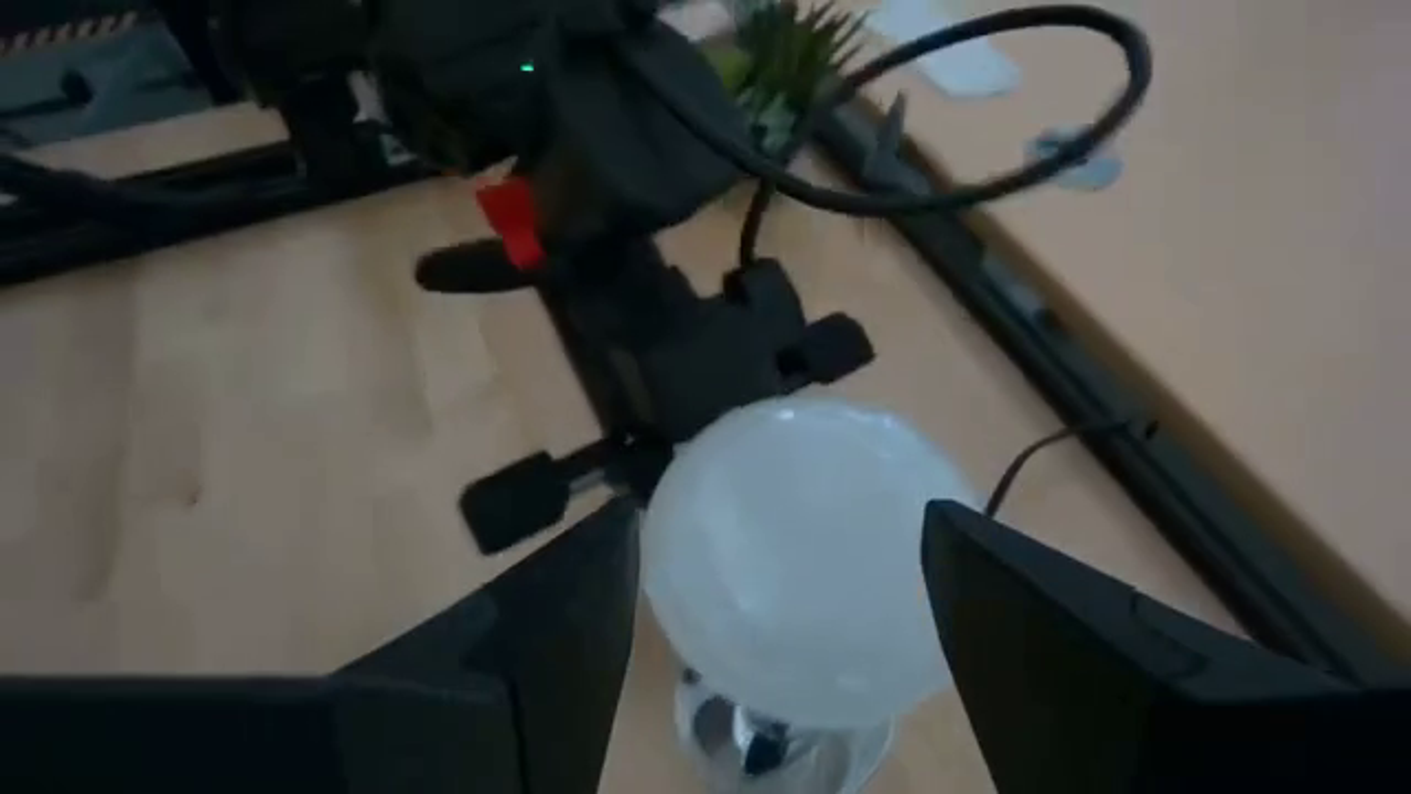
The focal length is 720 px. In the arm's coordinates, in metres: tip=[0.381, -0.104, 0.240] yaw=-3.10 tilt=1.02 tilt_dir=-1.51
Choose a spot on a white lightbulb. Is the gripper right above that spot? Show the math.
White lightbulb: pixel (781, 528)
Where the gripper would land: (769, 699)
Gap right in the image ≈ 0.006 m
Gap up in the image ≈ 0.044 m
Image right, in the arm's axes = (cos(yaw), sin(yaw)) = (cos(-3.10), sin(-3.10)) = (-0.999, -0.042)
Image up, in the arm's axes = (-sin(yaw), cos(yaw)) = (0.042, -0.999)
Move = gap right · image right + gap up · image up = 0.006 · (-0.999, -0.042) + 0.044 · (0.042, -0.999) = (-0.004, -0.044) m
Target = tip + move = (0.381, -0.104) + (-0.004, -0.044) = (0.377, -0.148) m
Length of the move = √((-0.004)² + (-0.044)²) = 0.044 m
Lined up (within 0.02 m)? 0.044 ≥ 0.02, so no
